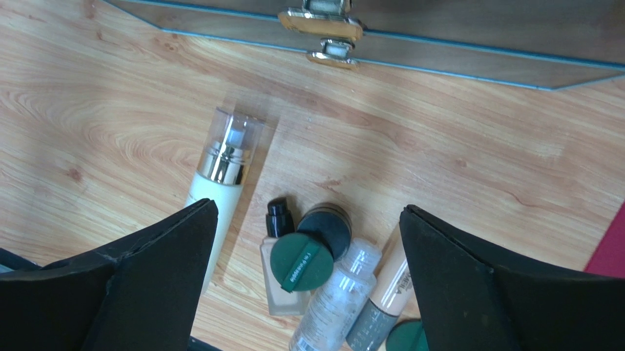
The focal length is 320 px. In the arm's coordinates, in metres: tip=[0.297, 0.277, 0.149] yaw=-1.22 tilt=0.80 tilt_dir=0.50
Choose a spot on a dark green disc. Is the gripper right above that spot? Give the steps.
Dark green disc: pixel (303, 262)
Where the gripper would land: (331, 180)
Gap right in the image ≈ -0.019 m
Gap up in the image ≈ -0.060 m
Image right, in the arm's axes = (cos(yaw), sin(yaw)) = (cos(-1.22), sin(-1.22)) = (0.344, -0.939)
Image up, in the arm's axes = (-sin(yaw), cos(yaw)) = (0.939, 0.344)
Move = gap right × image right + gap up × image up = -0.019 × (0.344, -0.939) + (-0.060) × (0.939, 0.344) = (-0.063, -0.003) m
New position = tip + move = (0.297, 0.277) + (-0.063, -0.003) = (0.234, 0.274) m
Length of the move = √((-0.063)² + (-0.003)²) = 0.063 m
Lined up (within 0.02 m)? 0.063 ≥ 0.02, so no
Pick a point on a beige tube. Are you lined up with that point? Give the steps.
Beige tube: pixel (388, 281)
Where the gripper would land: (331, 180)
Gap right in the image ≈ 0.049 m
Gap up in the image ≈ -0.081 m
Image right, in the arm's axes = (cos(yaw), sin(yaw)) = (cos(-1.22), sin(-1.22)) = (0.344, -0.939)
Image up, in the arm's axes = (-sin(yaw), cos(yaw)) = (0.939, 0.344)
Move = gap right × image right + gap up × image up = 0.049 × (0.344, -0.939) + (-0.081) × (0.939, 0.344) = (-0.059, -0.074) m
New position = tip + move = (0.297, 0.277) + (-0.059, -0.074) = (0.238, 0.203) m
Length of the move = √((-0.059)² + (-0.074)²) = 0.095 m
Lined up (within 0.02 m)? 0.095 ≥ 0.02, so no
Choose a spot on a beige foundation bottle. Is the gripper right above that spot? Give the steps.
Beige foundation bottle: pixel (281, 302)
Where the gripper would land: (331, 180)
Gap right in the image ≈ -0.042 m
Gap up in the image ≈ -0.103 m
Image right, in the arm's axes = (cos(yaw), sin(yaw)) = (cos(-1.22), sin(-1.22)) = (0.344, -0.939)
Image up, in the arm's axes = (-sin(yaw), cos(yaw)) = (0.939, 0.344)
Move = gap right × image right + gap up × image up = -0.042 × (0.344, -0.939) + (-0.103) × (0.939, 0.344) = (-0.111, 0.004) m
New position = tip + move = (0.297, 0.277) + (-0.111, 0.004) = (0.186, 0.281) m
Length of the move = √((-0.111)² + 0.004²) = 0.111 m
Lined up (within 0.02 m)? 0.111 ≥ 0.02, so no
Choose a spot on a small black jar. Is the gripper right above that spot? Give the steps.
Small black jar: pixel (326, 223)
Where the gripper would land: (331, 180)
Gap right in the image ≈ -0.001 m
Gap up in the image ≈ -0.031 m
Image right, in the arm's axes = (cos(yaw), sin(yaw)) = (cos(-1.22), sin(-1.22)) = (0.344, -0.939)
Image up, in the arm's axes = (-sin(yaw), cos(yaw)) = (0.939, 0.344)
Move = gap right × image right + gap up × image up = -0.001 × (0.344, -0.939) + (-0.031) × (0.939, 0.344) = (-0.029, -0.010) m
New position = tip + move = (0.297, 0.277) + (-0.029, -0.010) = (0.268, 0.267) m
Length of the move = √((-0.029)² + (-0.010)²) = 0.031 m
Lined up (within 0.02 m)? 0.031 ≥ 0.02, so no
